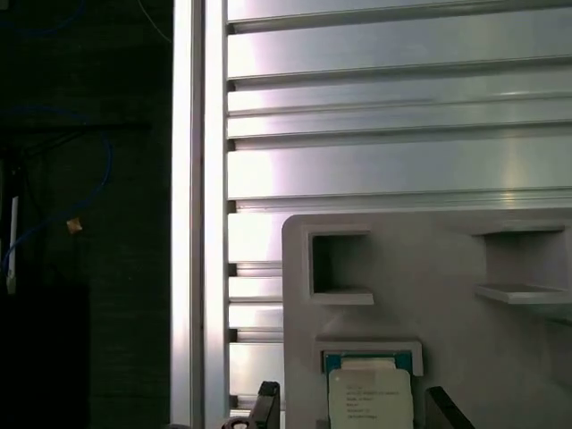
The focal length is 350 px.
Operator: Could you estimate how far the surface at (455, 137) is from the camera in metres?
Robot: 0.214
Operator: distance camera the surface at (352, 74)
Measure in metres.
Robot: 0.224
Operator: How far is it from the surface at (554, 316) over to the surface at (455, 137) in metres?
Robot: 0.116
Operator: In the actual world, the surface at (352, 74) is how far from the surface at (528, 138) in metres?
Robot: 0.113
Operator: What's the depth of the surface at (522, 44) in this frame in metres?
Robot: 0.213
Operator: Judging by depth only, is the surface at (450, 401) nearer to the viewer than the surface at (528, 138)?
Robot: Yep
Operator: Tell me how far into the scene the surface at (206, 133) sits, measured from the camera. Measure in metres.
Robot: 0.229
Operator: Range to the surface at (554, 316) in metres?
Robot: 0.194
